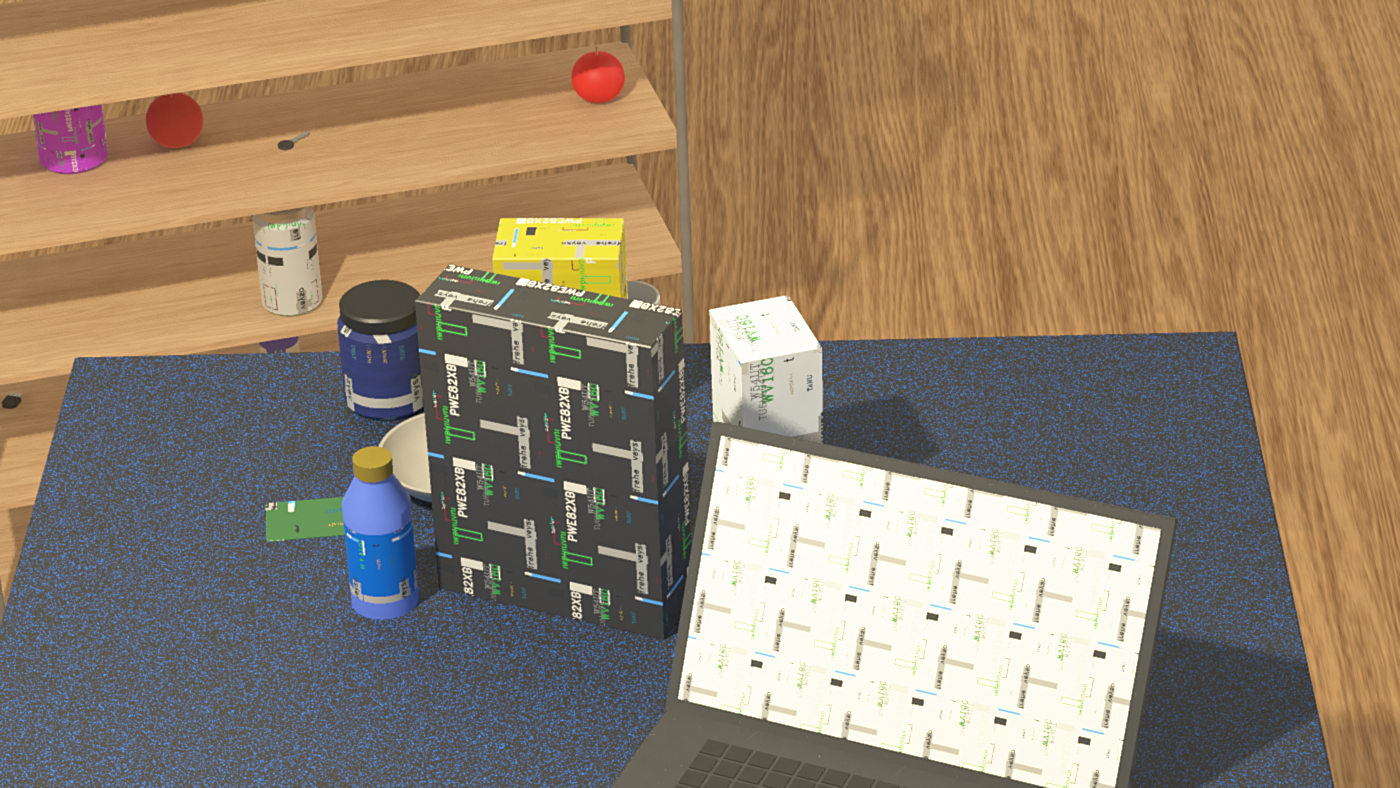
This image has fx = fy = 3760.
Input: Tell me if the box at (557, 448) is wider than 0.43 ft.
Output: yes
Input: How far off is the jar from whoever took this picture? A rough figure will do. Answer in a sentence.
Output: Measured from the camera, the jar is 10 ft away.
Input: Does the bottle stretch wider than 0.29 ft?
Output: no
